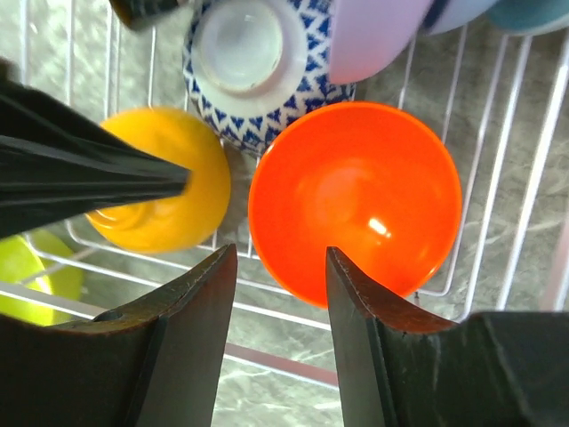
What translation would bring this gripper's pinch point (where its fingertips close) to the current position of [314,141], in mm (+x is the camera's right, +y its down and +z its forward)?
(18, -57, 44)

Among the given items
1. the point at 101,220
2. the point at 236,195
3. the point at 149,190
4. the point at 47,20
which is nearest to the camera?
the point at 149,190

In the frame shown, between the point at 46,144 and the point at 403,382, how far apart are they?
153 mm

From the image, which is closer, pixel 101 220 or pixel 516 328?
pixel 516 328

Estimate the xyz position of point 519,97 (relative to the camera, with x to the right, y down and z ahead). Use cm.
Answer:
(14.6, -7.3, 22.1)

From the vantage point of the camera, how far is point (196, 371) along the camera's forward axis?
0.091 metres

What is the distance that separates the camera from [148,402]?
6.6cm

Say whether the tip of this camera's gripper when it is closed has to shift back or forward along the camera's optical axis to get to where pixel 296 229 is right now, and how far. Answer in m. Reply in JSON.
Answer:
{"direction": "forward", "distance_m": 0.064}

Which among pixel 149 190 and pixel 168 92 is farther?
pixel 168 92

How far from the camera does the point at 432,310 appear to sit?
25.4 centimetres

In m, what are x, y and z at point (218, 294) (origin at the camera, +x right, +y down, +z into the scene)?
(-0.024, 0.027, 0.115)

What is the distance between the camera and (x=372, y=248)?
0.698 ft

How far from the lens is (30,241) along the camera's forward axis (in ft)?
0.941

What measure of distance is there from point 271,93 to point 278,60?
0.018 metres

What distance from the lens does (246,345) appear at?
0.298 m

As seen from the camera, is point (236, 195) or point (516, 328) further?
point (236, 195)

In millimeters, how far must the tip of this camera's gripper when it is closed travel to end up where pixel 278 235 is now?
55

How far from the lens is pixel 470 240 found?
0.790ft

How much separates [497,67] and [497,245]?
0.382 feet

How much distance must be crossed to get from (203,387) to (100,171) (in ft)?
0.293

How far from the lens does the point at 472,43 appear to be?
8.83 inches

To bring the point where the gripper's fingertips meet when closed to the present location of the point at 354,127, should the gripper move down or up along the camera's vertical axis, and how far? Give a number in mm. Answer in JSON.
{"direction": "up", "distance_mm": 64}

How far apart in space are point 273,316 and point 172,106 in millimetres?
192

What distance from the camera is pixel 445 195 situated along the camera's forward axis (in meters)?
0.186

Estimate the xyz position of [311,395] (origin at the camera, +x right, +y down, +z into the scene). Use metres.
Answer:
(0.017, 0.153, 0.289)

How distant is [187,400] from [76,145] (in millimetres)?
112

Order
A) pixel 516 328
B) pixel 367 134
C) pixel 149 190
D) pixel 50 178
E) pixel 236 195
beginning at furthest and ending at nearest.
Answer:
1. pixel 236 195
2. pixel 367 134
3. pixel 149 190
4. pixel 50 178
5. pixel 516 328
